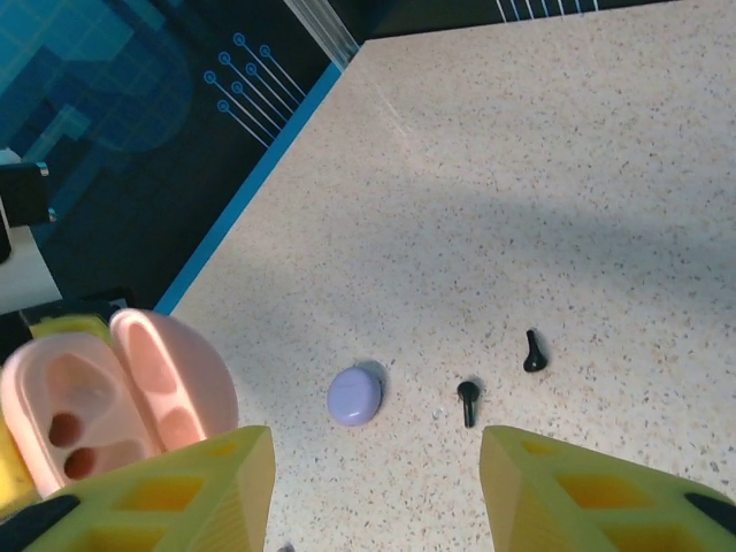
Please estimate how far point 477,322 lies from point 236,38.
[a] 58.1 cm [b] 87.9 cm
a
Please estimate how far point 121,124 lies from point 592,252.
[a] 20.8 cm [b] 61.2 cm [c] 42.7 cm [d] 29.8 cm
b
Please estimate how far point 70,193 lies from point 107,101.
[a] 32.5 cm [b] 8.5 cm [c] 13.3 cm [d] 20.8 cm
c
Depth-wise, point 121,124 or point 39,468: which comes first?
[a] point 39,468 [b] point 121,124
a
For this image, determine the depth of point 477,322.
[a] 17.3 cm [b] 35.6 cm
b
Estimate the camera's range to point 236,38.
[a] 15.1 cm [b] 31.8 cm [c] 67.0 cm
c
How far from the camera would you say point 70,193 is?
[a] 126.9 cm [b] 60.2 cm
b
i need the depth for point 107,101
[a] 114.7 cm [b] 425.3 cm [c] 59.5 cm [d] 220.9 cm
c
